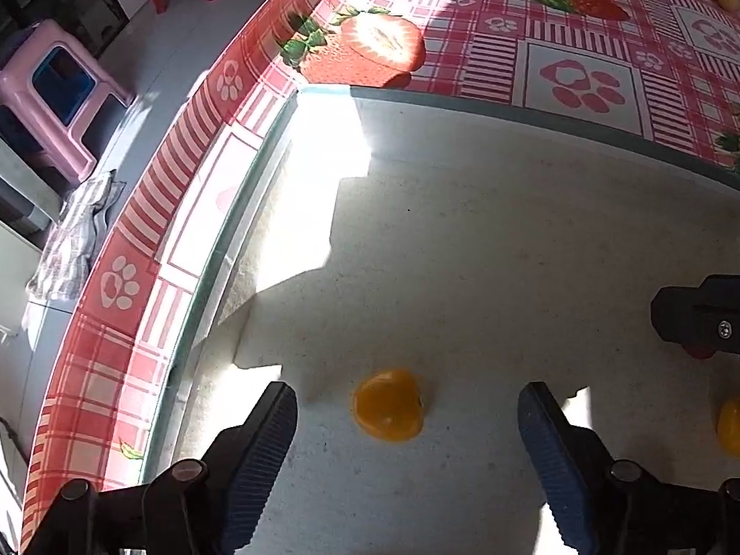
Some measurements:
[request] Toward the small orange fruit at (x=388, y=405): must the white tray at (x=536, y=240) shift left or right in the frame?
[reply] left
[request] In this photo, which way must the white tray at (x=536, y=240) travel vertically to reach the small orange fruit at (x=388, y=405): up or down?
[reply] down
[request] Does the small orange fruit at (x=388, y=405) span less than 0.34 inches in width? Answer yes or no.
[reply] no
